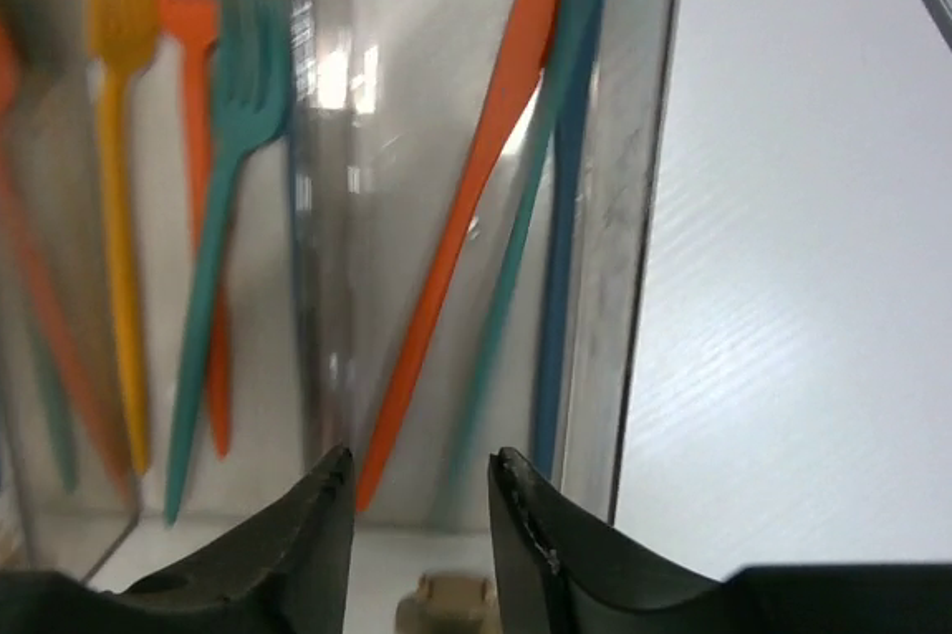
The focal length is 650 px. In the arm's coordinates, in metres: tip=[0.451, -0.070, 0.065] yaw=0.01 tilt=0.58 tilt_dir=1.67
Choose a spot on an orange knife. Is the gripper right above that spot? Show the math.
Orange knife: pixel (462, 235)
Spot straight below the gripper: (435, 370)
Offset right in the picture ≈ 0.008 m
Offset up in the picture ≈ 0.044 m
Picture right, in the arm's axes = (cos(yaw), sin(yaw)) = (cos(0.01), sin(0.01)) = (1.000, 0.010)
Picture up, in the arm's axes = (-sin(yaw), cos(yaw)) = (-0.010, 1.000)
Move = offset right × picture right + offset up × picture up = 0.008 × (1.000, 0.010) + 0.044 × (-0.010, 1.000) = (0.008, 0.044) m
Target = tip + move = (0.451, -0.070) + (0.008, 0.044) = (0.459, -0.026) m
Distance to move = √(0.008² + 0.044²) = 0.045 m
Lined up (within 0.02 m)? 0.045 ≥ 0.02, so no
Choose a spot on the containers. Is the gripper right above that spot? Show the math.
Containers: pixel (633, 204)
Spot straight below the gripper: (435, 370)
Offset right in the picture ≈ 0.062 m
Offset up in the picture ≈ 0.053 m
Picture right, in the arm's axes = (cos(yaw), sin(yaw)) = (cos(0.01), sin(0.01)) = (1.000, 0.010)
Picture up, in the arm's axes = (-sin(yaw), cos(yaw)) = (-0.010, 1.000)
Move = offset right × picture right + offset up × picture up = 0.062 × (1.000, 0.010) + 0.053 × (-0.010, 1.000) = (0.061, 0.054) m
Target = tip + move = (0.451, -0.070) + (0.061, 0.054) = (0.512, -0.016) m
Distance to move = √(0.061² + 0.054²) = 0.081 m
Lined up (within 0.02 m)? 0.081 ≥ 0.02, so no
